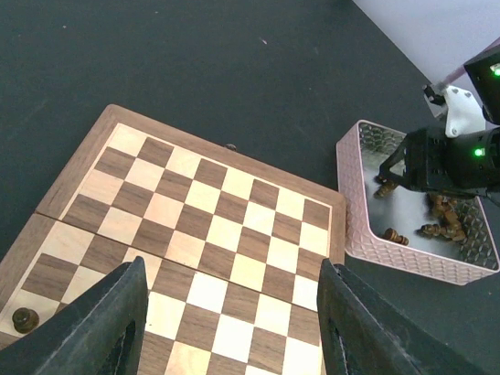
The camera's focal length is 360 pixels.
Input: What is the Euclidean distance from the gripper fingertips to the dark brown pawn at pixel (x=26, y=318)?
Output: 22.1 cm.
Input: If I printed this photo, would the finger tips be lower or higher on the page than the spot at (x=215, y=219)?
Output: Lower.
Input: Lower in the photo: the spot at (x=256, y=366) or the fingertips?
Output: The spot at (x=256, y=366).
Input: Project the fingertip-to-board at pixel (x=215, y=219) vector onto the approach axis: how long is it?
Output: 21.6 cm.
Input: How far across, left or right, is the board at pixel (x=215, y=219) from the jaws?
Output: 2.0 cm to the left.
